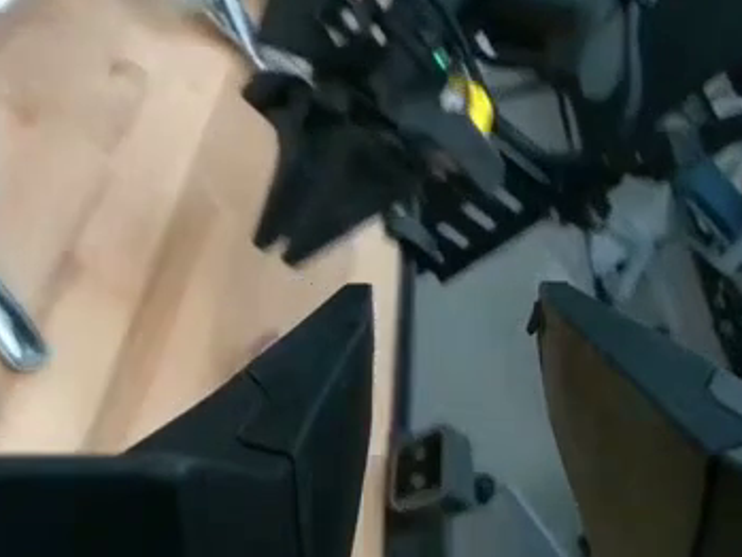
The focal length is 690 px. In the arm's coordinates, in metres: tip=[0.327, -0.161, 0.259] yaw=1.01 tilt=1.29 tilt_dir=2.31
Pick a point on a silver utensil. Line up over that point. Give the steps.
Silver utensil: at (13, 336)
Where the gripper would land: below the image
Offset right in the image ~ -0.018 m
Offset up in the image ~ 0.126 m
Image right, in the arm's axes = (cos(yaw), sin(yaw)) = (cos(1.01), sin(1.01)) = (0.532, 0.847)
Image up, in the arm's axes = (-sin(yaw), cos(yaw)) = (-0.847, 0.532)
Move = offset right * image right + offset up * image up = -0.018 * (0.532, 0.847) + 0.126 * (-0.847, 0.532) = (-0.116, 0.052) m
New position = tip + move = (0.327, -0.161) + (-0.116, 0.052) = (0.211, -0.109) m
Length of the move = sqrt((-0.116)**2 + 0.052**2) = 0.127 m
Lined up already (within 0.02 m)? 0.127 >= 0.02, so no
